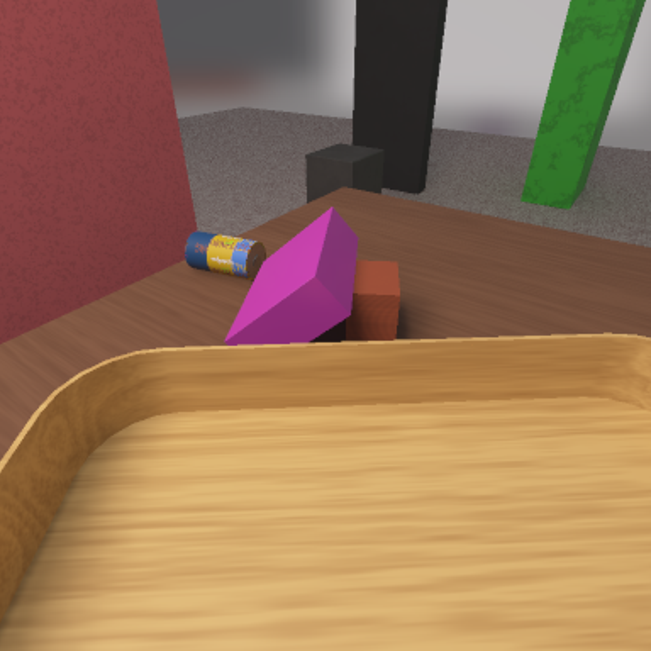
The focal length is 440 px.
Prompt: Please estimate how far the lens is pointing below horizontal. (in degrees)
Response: 34 degrees.

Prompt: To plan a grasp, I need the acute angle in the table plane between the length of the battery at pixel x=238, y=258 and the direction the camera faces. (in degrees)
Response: 67 degrees.

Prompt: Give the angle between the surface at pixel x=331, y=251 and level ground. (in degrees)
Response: 49 degrees.

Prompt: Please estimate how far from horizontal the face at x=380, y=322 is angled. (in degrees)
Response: 90 degrees.

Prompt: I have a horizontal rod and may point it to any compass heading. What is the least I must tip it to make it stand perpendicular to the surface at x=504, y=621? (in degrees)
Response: 90 degrees.

